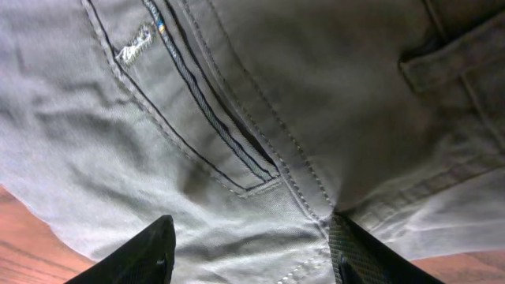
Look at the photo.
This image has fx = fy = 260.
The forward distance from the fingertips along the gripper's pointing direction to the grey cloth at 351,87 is 0.6 in.
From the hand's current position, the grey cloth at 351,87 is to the right.
